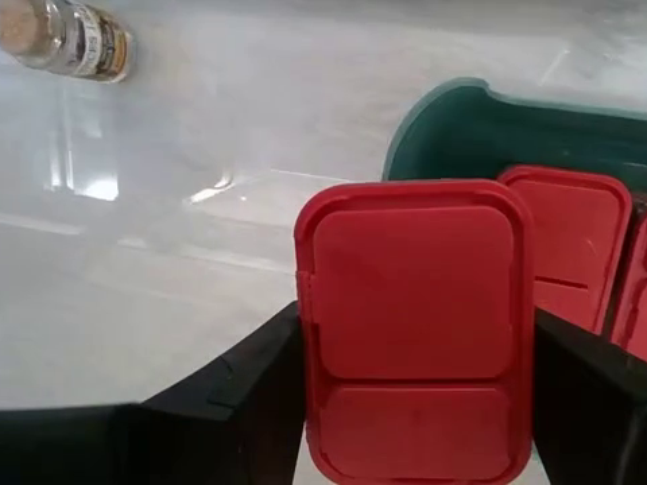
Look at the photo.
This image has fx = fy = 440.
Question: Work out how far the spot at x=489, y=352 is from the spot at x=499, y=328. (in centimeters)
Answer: roughly 0.5 cm

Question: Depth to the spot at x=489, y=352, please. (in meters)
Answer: roughly 0.085 m

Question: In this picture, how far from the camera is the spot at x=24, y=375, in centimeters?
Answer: roughly 38.1 cm

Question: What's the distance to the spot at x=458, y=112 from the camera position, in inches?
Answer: roughly 7.3 in

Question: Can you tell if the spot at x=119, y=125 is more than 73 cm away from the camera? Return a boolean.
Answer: false

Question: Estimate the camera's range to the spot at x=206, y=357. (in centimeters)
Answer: roughly 32.0 cm

